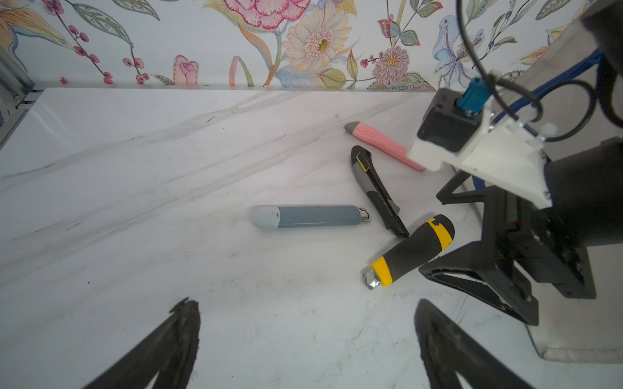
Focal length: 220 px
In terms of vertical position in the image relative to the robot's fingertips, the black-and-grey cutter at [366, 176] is further up.
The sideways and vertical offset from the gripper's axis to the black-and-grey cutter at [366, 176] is 9.0 cm to the right and 4.7 cm down.
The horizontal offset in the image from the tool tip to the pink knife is 9.0 cm to the right.
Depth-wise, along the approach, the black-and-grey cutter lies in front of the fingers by 24.7 cm.
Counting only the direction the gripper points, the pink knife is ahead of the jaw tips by 34.1 cm.
